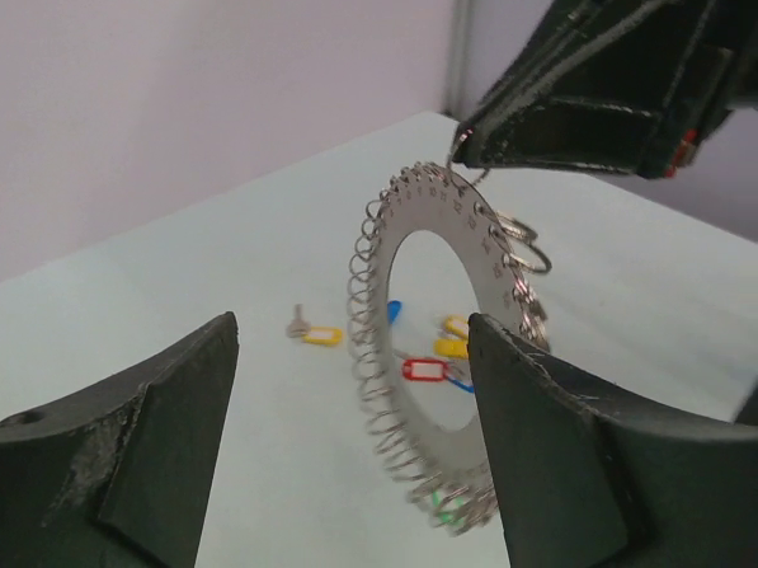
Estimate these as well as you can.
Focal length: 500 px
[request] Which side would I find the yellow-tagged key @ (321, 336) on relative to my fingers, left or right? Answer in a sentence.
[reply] Measured against the claw, the yellow-tagged key @ (321, 336) lies left.
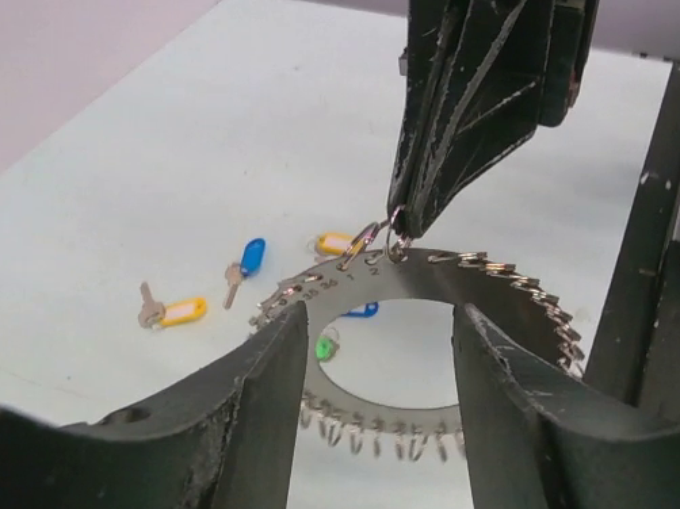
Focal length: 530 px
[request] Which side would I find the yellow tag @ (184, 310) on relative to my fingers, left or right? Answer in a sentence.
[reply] Measured against the claw, the yellow tag @ (184, 310) lies left.
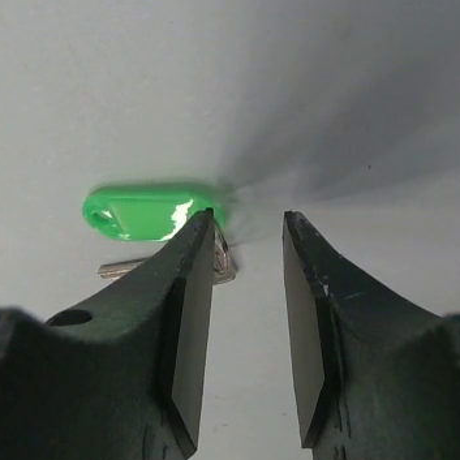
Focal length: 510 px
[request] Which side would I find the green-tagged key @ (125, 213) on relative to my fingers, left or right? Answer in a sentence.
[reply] Measured against the claw, the green-tagged key @ (125, 213) lies left.
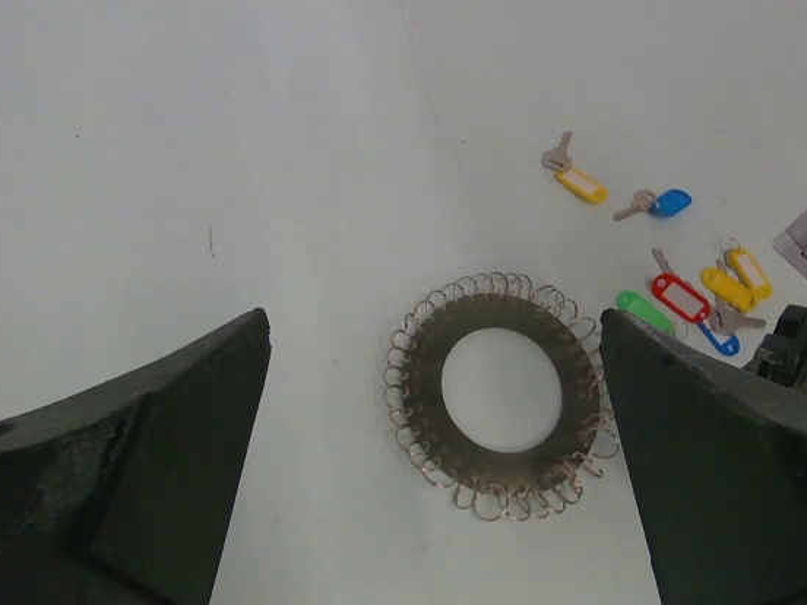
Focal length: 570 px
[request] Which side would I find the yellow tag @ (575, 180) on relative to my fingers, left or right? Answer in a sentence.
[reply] Measured against the claw, the yellow tag @ (575, 180) lies right.
